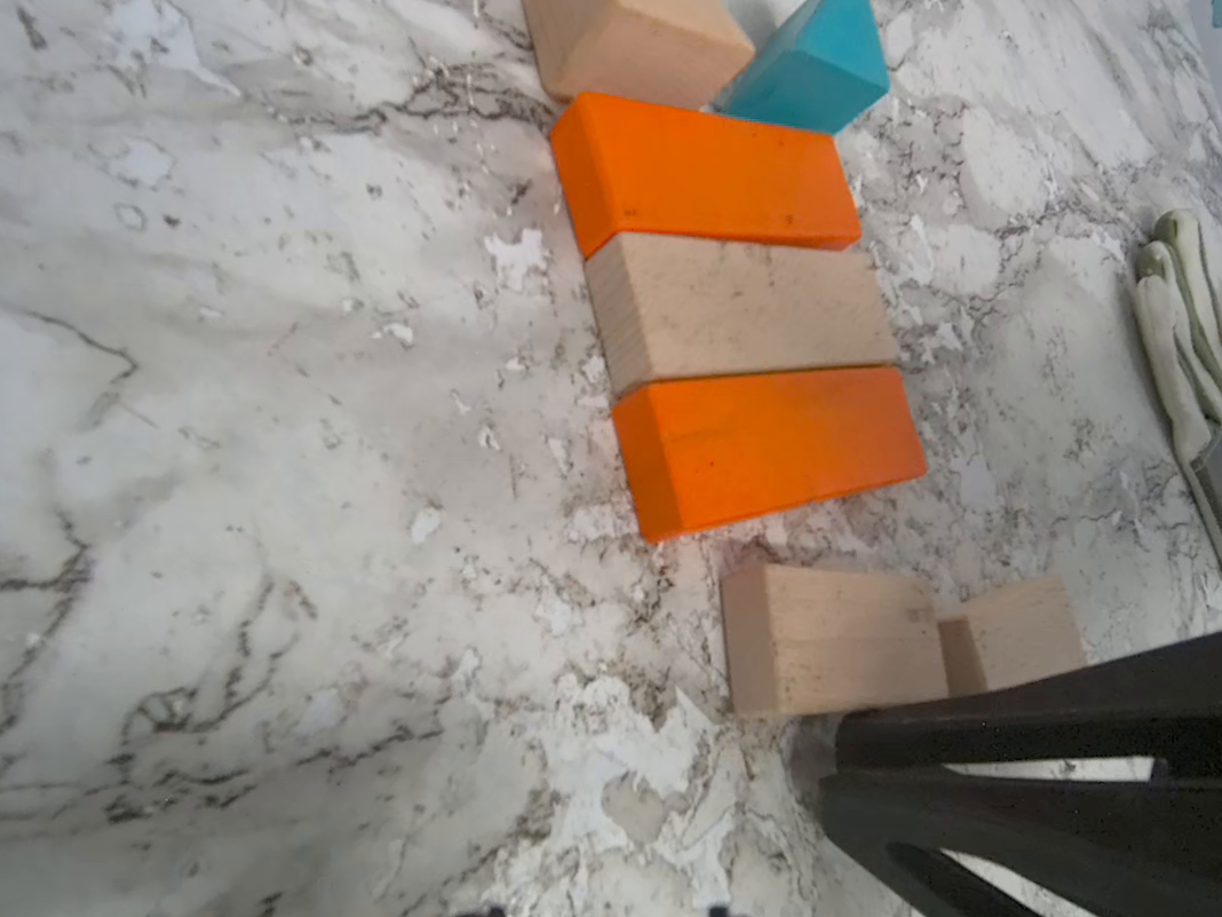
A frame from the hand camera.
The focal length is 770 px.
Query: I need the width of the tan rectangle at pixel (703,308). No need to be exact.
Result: 3 cm
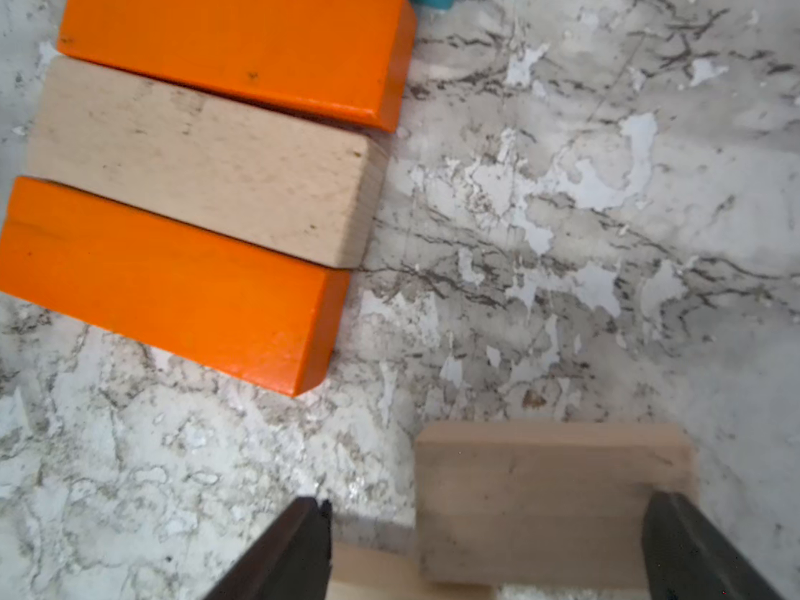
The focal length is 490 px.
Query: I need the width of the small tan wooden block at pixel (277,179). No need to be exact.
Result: 3 cm
